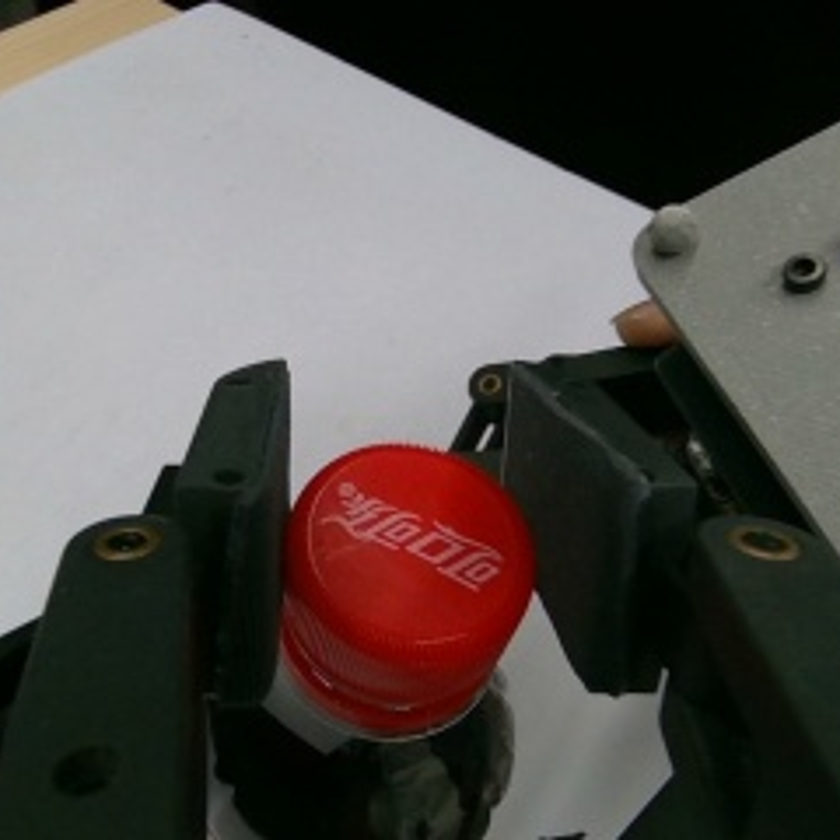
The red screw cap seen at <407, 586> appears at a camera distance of 3.9 inches.
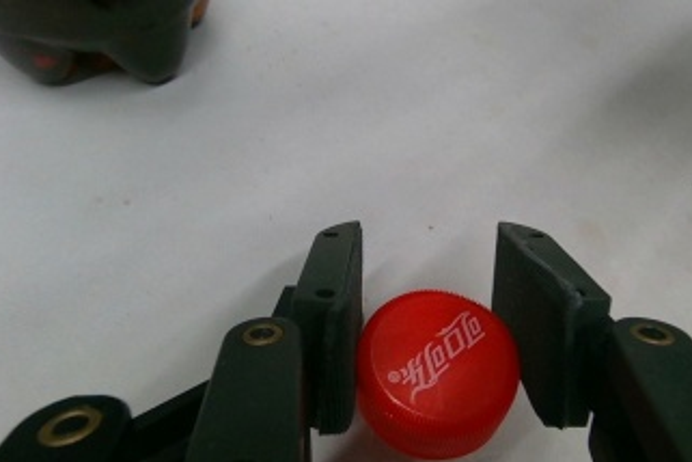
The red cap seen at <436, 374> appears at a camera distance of 3.3 inches.
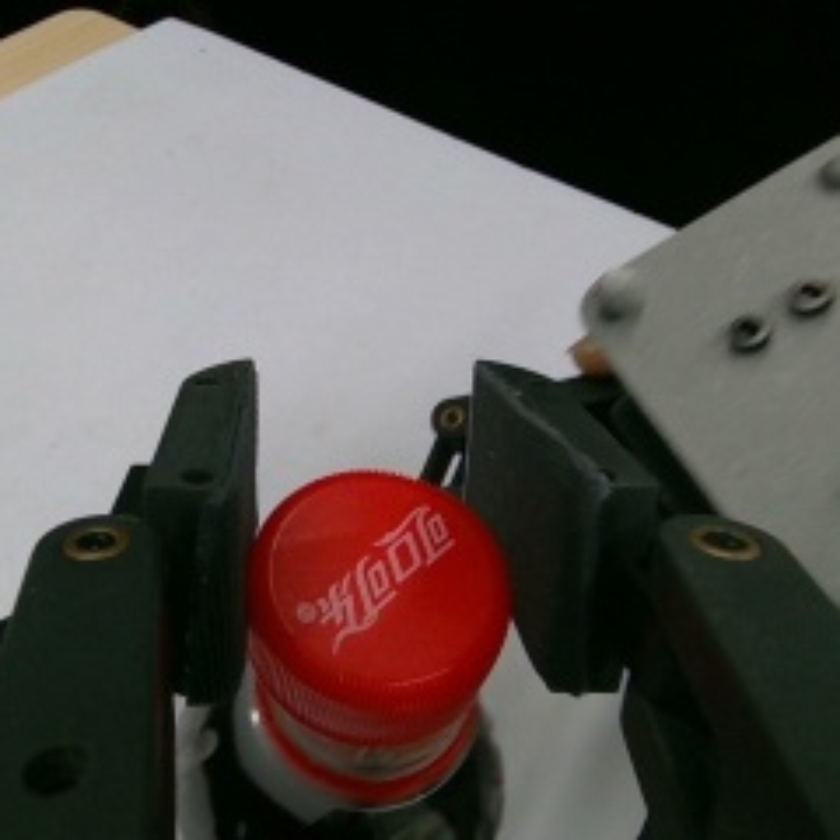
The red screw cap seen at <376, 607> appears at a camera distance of 3.4 inches.
